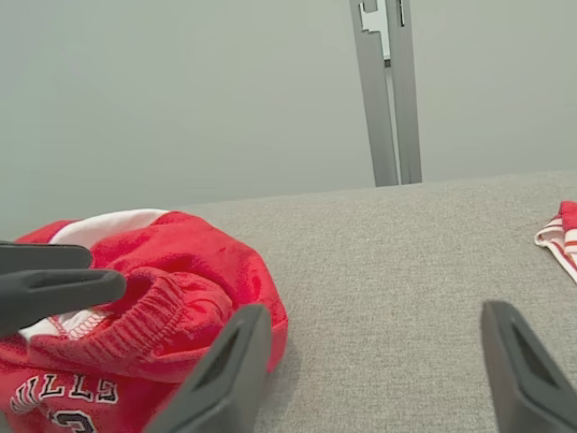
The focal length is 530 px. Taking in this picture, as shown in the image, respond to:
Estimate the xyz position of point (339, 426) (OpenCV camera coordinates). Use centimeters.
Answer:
(2.4, 10.2, 24.8)

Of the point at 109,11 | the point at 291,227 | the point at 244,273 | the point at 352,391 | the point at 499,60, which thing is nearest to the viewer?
the point at 352,391

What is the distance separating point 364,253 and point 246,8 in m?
0.500

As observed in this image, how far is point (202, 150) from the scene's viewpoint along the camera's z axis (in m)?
0.869

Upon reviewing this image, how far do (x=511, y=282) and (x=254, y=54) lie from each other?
1.882 ft

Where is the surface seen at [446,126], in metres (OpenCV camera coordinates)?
(0.233, -0.133, 0.780)

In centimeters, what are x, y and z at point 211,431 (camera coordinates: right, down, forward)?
(-1.2, 3.3, 8.0)

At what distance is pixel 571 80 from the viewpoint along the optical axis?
715 mm

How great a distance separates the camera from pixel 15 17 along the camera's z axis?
832mm

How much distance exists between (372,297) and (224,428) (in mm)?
259

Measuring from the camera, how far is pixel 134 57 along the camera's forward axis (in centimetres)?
82.5

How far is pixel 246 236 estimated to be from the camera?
1.499ft

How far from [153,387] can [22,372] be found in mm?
72

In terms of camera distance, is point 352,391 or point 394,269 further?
point 394,269

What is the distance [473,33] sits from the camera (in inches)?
28.36

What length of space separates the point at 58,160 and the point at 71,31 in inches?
8.22

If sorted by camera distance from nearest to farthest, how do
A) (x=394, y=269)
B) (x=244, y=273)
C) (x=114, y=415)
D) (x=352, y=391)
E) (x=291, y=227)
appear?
(x=114, y=415) → (x=352, y=391) → (x=244, y=273) → (x=394, y=269) → (x=291, y=227)

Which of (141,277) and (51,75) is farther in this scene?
(51,75)

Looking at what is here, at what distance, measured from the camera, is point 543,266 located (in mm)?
325

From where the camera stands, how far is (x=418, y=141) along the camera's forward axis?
798mm

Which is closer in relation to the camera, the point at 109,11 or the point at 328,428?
the point at 328,428

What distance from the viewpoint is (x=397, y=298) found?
1.073 ft

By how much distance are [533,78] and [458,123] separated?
117 millimetres
